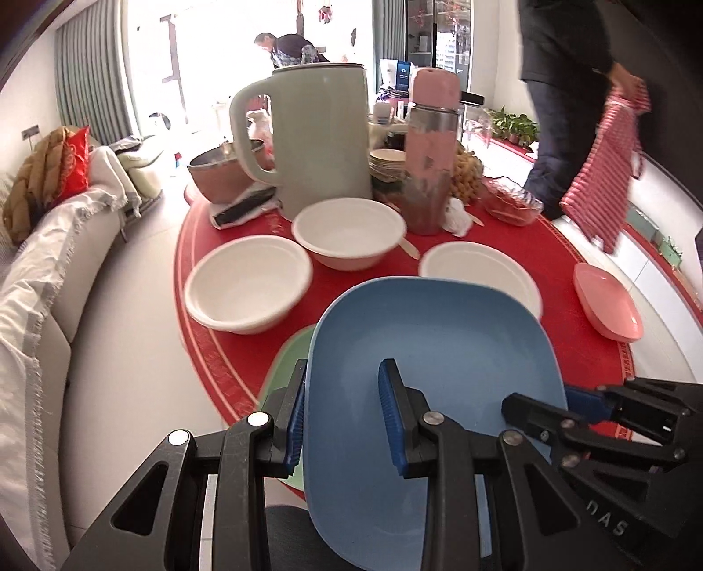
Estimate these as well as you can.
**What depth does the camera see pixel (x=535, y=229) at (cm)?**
39.8 cm

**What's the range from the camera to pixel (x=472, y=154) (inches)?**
15.3 in

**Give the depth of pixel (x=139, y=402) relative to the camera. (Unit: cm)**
62.2 cm

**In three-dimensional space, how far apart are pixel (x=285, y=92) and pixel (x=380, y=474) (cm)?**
38.4 cm

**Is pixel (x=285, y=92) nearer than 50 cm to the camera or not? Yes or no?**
yes

